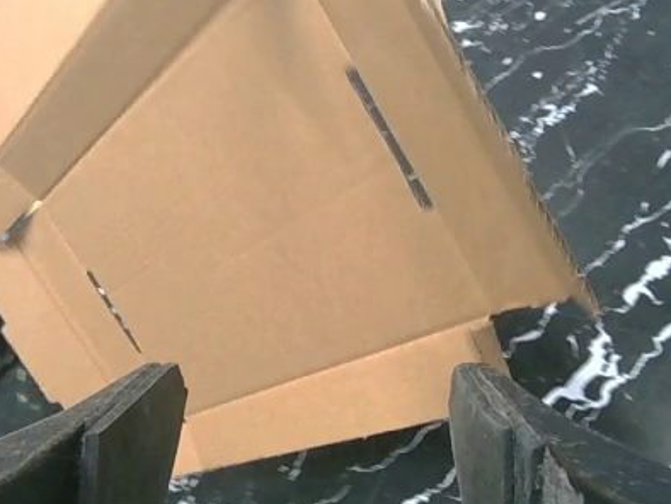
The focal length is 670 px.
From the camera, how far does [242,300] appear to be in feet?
0.918

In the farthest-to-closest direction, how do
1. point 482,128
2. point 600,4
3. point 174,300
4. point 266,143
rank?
point 600,4 → point 174,300 → point 266,143 → point 482,128

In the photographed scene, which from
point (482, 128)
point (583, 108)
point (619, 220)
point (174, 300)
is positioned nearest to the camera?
point (482, 128)

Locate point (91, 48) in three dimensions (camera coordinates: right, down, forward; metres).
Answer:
(-0.095, -0.079, 0.267)

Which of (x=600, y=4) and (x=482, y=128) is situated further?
(x=600, y=4)

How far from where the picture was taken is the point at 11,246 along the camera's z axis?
34.1cm

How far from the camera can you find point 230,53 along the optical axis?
9.44 inches

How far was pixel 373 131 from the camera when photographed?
225 millimetres

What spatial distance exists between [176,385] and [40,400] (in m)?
0.429

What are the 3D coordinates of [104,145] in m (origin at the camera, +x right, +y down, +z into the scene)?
(-0.097, -0.044, 0.286)

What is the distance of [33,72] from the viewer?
0.959ft

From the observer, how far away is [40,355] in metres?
0.354

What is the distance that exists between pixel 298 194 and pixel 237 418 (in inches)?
4.64

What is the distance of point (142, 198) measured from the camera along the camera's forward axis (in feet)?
0.941

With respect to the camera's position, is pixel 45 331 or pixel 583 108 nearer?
pixel 45 331

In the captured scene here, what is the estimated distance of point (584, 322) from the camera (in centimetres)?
31.2

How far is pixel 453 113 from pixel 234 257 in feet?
0.362

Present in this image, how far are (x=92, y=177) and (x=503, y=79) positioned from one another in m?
0.252

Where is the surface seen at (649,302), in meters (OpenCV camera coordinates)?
(0.143, 0.023, 0.300)

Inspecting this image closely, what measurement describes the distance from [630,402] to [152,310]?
217 mm

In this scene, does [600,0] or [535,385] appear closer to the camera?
[535,385]

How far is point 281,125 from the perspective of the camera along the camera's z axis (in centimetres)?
24.1

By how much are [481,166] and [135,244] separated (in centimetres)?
16.1
